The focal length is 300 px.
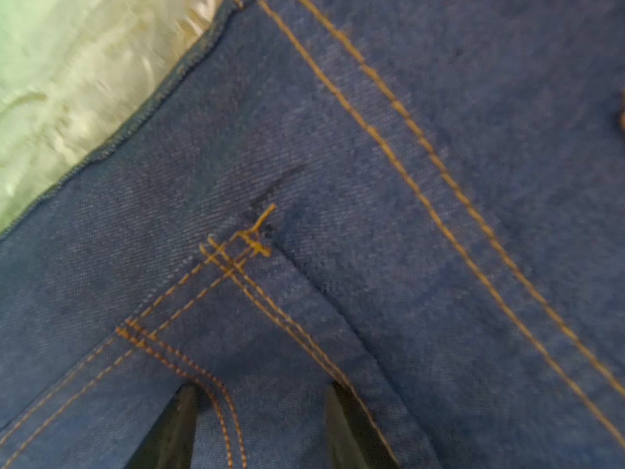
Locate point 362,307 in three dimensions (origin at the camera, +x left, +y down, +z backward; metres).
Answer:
(-0.014, 0.021, -0.093)

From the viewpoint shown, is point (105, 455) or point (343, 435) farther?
point (105, 455)

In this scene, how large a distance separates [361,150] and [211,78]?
5.5 cm

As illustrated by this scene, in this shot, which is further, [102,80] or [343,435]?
[102,80]

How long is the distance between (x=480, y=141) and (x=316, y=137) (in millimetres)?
41

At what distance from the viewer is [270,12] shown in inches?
3.51

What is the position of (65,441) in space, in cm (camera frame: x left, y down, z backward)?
(9.6, 7.6, -10.1)

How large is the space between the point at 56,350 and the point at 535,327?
155 millimetres

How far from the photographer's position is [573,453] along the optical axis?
9.0 cm

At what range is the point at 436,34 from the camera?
0.082m

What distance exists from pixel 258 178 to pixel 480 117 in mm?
60

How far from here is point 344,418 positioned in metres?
0.080

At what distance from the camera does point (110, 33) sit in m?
0.102

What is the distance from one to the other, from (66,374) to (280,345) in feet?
0.277

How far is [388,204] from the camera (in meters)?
0.087

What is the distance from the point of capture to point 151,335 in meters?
0.097

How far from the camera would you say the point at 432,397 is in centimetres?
9.6

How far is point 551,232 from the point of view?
84 mm

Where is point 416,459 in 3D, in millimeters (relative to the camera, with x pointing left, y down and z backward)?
(-30, 63, -97)

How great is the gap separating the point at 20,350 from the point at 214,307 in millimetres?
83
